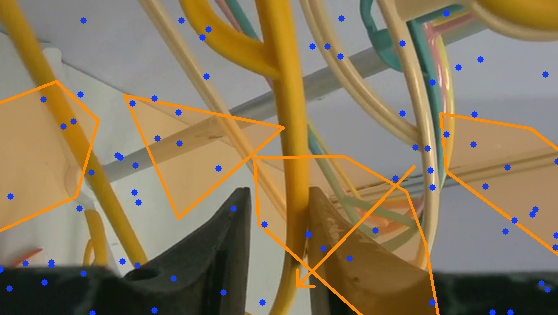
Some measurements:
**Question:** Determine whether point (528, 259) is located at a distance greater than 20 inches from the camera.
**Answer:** yes

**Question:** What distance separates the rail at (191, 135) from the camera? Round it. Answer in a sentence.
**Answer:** The estimated depth of the rail at (191, 135) from the camera is 16 inches.

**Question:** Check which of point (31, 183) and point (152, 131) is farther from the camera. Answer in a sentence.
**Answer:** Measured from the camera, the farther of point (31, 183) and point (152, 131) is point (152, 131).

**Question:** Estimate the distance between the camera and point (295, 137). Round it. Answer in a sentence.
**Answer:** In camera coordinates, point (295, 137) has a depth of 4 inches.

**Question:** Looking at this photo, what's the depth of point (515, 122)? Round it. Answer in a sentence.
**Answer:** Point (515, 122) has a depth from the camera of 29 inches.

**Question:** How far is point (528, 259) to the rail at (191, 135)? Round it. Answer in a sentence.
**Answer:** The rail at (191, 135) lies at a distance from point (528, 259) of about 30 inches.

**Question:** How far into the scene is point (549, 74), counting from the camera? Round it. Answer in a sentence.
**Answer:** From where the picture was taken, point (549, 74) is about 24 inches away.

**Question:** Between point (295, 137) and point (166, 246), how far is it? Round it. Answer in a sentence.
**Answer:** As the crow flies, point (166, 246) to point (295, 137) is 21 inches.

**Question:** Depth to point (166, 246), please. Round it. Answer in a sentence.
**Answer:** The distance from the camera to point (166, 246) comes out to 24 inches.

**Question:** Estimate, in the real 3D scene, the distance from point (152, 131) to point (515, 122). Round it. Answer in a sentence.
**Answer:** The distance from point (152, 131) to point (515, 122) is 26 inches.

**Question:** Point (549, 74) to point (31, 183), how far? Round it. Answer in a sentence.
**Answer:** Point (31, 183) lies at a distance from point (549, 74) of about 29 inches.

